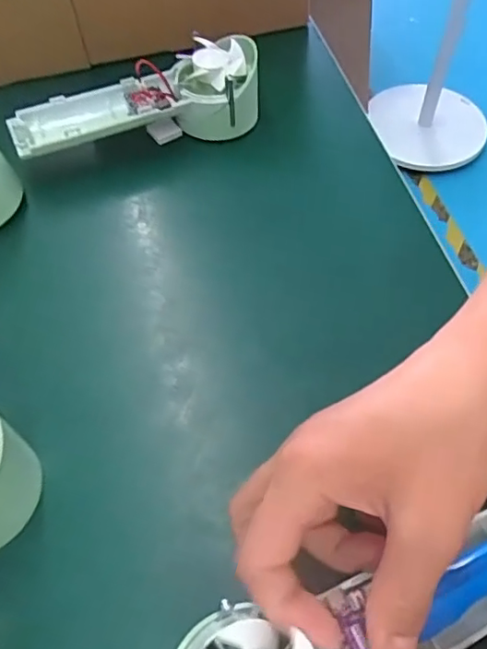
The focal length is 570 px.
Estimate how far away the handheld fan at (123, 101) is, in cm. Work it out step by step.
Edge pixels: (6, 120), (259, 98)
Actual span ≈ 18.1 cm
Span in pixels = √((259 − 6)² + (120 − 98)²) = 254 px
Distance from the camera = focal length × actual span ÷ span in pixels = 570 × 18.1 ÷ 254 = 40.6 cm
